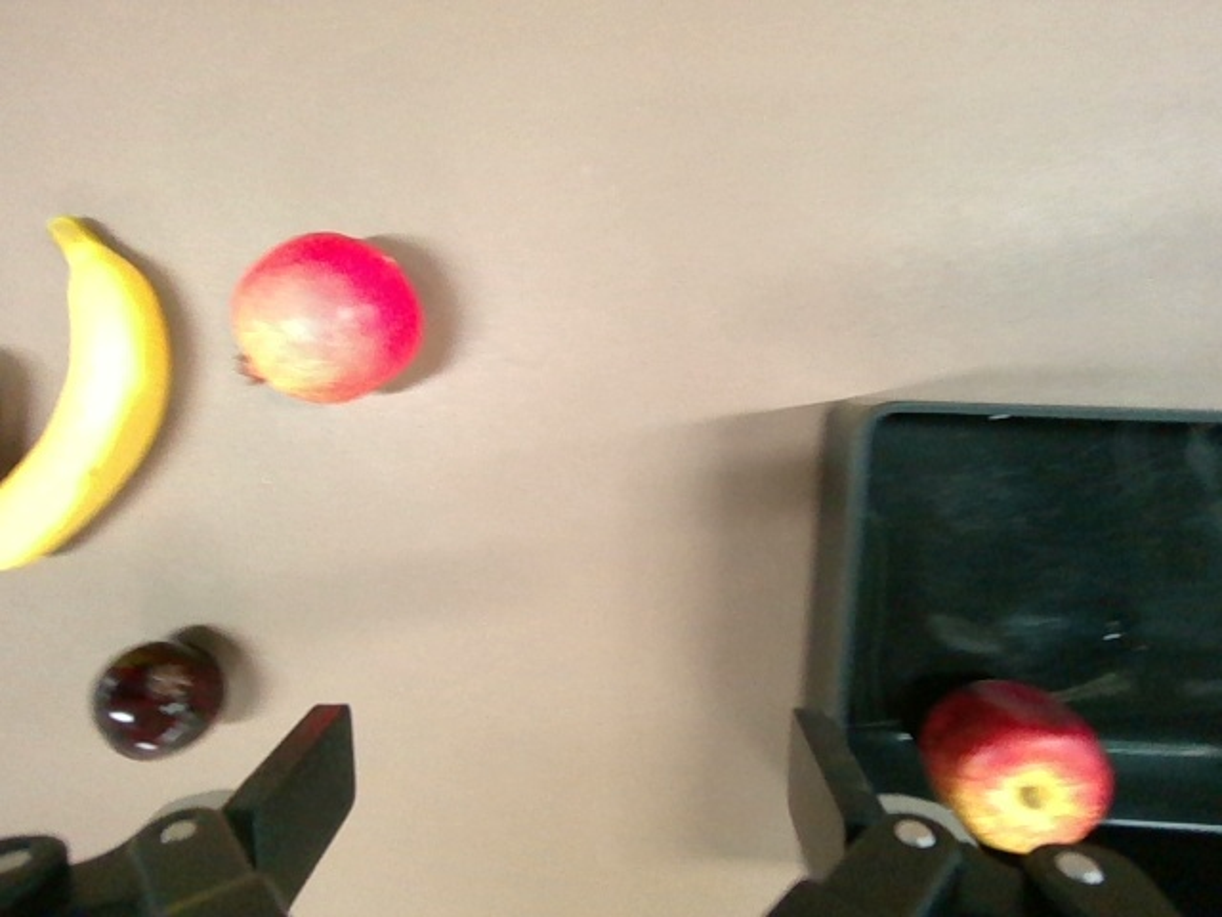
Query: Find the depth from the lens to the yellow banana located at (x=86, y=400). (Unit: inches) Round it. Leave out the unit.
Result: 14
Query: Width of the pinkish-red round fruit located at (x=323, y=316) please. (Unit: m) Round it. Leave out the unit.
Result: 0.08
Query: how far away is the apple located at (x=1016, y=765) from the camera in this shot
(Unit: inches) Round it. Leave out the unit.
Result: 13
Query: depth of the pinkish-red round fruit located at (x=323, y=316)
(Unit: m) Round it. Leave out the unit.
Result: 0.30
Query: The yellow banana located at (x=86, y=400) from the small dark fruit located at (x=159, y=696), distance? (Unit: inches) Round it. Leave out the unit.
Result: 6
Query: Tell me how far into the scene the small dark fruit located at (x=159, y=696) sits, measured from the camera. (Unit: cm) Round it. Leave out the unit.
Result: 37
